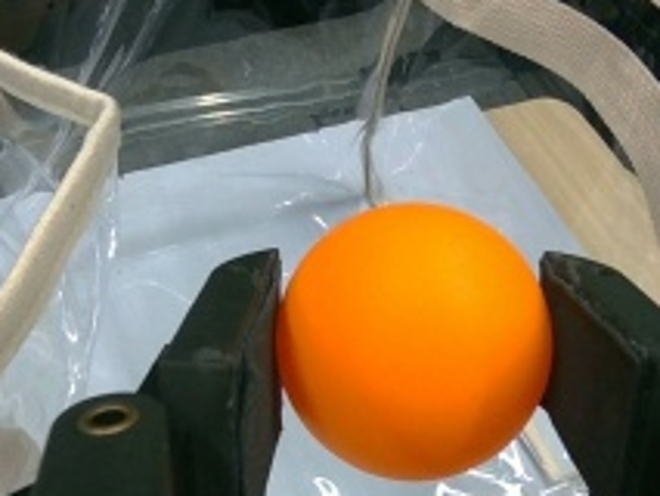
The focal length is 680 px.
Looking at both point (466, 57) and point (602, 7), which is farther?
point (466, 57)

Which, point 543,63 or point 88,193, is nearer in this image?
point 88,193

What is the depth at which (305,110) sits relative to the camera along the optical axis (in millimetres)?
363

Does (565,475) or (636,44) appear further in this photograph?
(565,475)

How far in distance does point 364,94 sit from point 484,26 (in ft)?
0.285

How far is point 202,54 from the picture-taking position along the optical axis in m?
0.303

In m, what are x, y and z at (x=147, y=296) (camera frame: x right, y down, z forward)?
(-0.094, 0.025, 0.353)

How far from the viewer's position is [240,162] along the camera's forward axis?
0.413 m

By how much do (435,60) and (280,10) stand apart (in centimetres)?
7.2

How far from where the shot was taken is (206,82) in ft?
1.055

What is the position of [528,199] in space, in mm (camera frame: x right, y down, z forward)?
(129, -31, 434)

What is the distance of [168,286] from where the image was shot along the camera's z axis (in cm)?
35.8

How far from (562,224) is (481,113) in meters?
0.100

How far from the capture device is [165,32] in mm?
284

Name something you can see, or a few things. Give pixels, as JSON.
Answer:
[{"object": "orange ball", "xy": [413, 314]}]

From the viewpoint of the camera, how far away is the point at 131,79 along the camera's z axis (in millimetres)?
302

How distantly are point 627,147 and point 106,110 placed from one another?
18.5 cm

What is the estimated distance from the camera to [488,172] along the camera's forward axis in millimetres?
442
